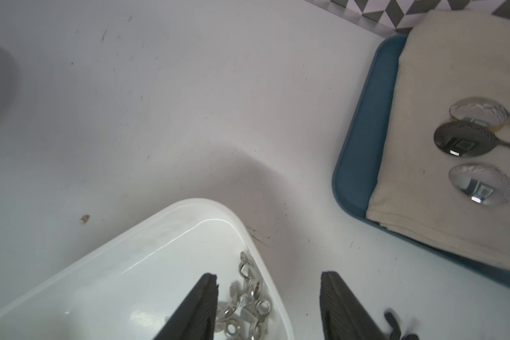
In the left-right direction, the blue tray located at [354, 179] is displaced from the claw by 11 centimetres right.
Measured along the approach axis, the fingertips are short of the blue tray by 14 centimetres.
